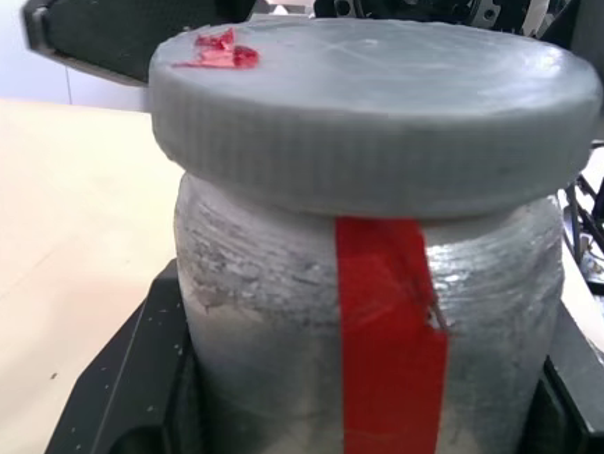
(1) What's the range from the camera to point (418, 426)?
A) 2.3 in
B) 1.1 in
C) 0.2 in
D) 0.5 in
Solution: A
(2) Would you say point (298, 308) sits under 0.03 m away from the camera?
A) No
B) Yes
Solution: A
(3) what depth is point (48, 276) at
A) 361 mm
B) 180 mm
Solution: A
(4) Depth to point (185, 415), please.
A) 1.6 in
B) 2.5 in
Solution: B
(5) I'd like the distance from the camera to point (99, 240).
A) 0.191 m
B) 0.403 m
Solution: B
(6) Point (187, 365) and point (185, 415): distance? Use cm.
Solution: 0.6 cm
